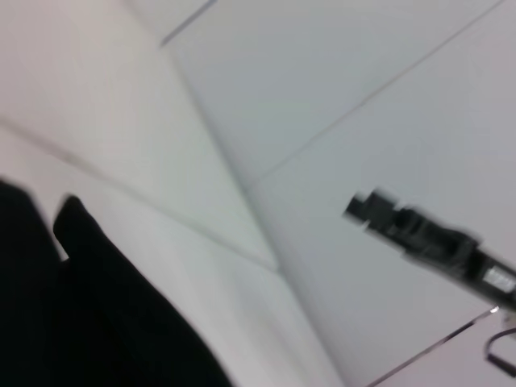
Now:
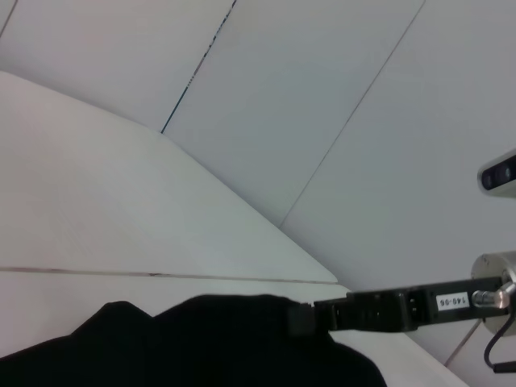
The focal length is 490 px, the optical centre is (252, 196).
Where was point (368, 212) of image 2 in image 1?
[342, 199]
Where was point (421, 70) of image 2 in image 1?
[457, 73]
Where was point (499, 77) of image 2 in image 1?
out of view
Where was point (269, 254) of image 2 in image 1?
[222, 199]
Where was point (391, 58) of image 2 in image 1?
[432, 49]
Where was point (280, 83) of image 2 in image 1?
[305, 32]
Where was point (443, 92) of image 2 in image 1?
[471, 104]
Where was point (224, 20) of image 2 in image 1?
out of view
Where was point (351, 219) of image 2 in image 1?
[321, 200]
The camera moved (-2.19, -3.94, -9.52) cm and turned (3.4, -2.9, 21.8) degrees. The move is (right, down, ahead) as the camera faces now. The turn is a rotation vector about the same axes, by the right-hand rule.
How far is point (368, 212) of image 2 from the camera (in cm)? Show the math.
Same point in image 1: (342, 199)
Lens distortion: small
Without the rotation = (342, 199) rotated by (-3.4, 2.9, -21.8) degrees = (367, 189)
Shift in y = 189 - 212 = -23 px
Pixels from centre = 189 - 196 = -7 px
Depth = (focal length * move down - pixels from centre * move ahead) / shift = (490 * (-3.94) - (-7) * (-9.52)) / (-23) = (-1930.6 - 66.64) / (-23) = -1997.24 / (-23) = 86.8 cm
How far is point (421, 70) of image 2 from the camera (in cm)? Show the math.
Same point in image 1: (457, 73)
Lens distortion: small
Without the rotation = (457, 73) rotated by (-3.4, 2.9, -21.8) degrees = (427, 29)
Shift in y = 29 - 70 = -41 px
Pixels from centre = 29 - 196 = -167 px
Depth = (focal length * move down - pixels from centre * move ahead) / shift = (490 * (-3.94) - (-167) * (-9.52)) / (-41) = (-1930.6 - 1589.84) / (-41) = -3520.44 / (-41) = 85.9 cm
